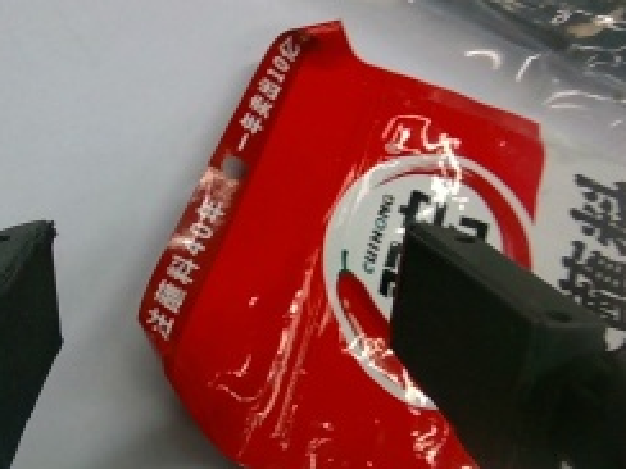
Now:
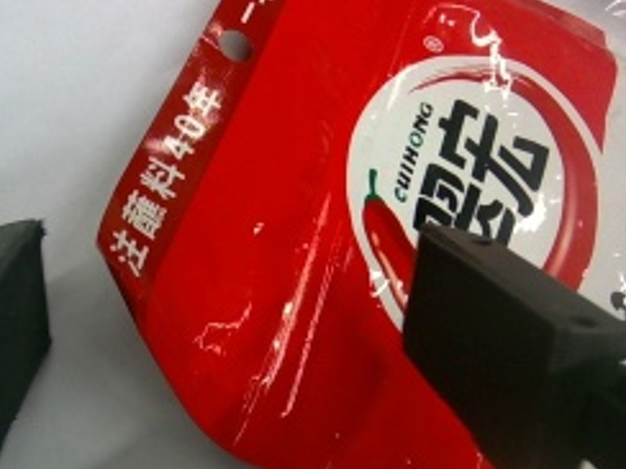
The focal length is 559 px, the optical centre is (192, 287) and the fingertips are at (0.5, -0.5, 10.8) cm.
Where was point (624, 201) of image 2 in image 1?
[555, 262]
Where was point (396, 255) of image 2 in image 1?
[364, 315]
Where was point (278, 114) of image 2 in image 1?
[268, 214]
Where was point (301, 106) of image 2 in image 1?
[286, 207]
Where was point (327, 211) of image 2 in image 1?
[308, 285]
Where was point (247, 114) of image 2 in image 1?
[245, 217]
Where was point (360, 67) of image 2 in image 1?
[334, 172]
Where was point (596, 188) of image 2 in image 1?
[530, 253]
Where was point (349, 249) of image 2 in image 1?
[325, 313]
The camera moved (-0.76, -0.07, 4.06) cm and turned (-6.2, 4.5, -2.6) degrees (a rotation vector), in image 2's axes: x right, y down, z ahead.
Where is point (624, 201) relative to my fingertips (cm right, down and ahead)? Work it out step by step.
In image 1: (555, 262)
Lens distortion: small
Without the rotation = (555, 262) rotated by (6.2, -4.5, 2.6) degrees = (500, 218)
Disparity in x = 500 - 624 = -124 px
Pixels from centre = 500 - 192 = 308 px
Depth = (focal length · move right - pixels from centre · move ahead) / disparity = (559 · (-0.76) - 308 · 4.06) / (-124) = (-424.84 - 1250.48) / (-124) = -1675.32 / (-124) = 13.5 cm
Right of the camera ≈ 10.6 cm
Down from the camera ≈ -2.1 cm
From the fingertips = (right, down, depth) - fingertips = (10.6, -2.1, 13.5) - (0.5, -0.5, 10.8) = (10.1, -1.6, 2.7) cm
Would the fingertips close on that exact spot? no
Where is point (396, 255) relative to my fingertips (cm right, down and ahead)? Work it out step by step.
In image 1: (364, 315)
Lens distortion: small
Without the rotation = (364, 315) rotated by (6.2, -4.5, 2.6) degrees = (317, 261)
Disparity in x = 317 - 396 = -79 px
Pixels from centre = 317 - 192 = 125 px
Depth = (focal length · move right - pixels from centre · move ahead) / disparity = (559 · (-0.76) - 125 · 4.06) / (-79) = (-424.84 - 507.5) / (-79) = -932.34 / (-79) = 11.8 cm
Right of the camera = (x - centre x) · depth / focal length = (396 - 192) · 11.8 / 559 = 4.3 cm
Down from the camera = (y - centre y) · depth / focal length = (255 - 287) · 11.8 / 559 = -0.7 cm
From the fingertips = (right, down, depth) - fingertips = (4.3, -0.7, 11.8) - (0.5, -0.5, 10.8) = (3.8, -0.2, 1.0) cm
Would the fingertips close on that exact spot? maybe
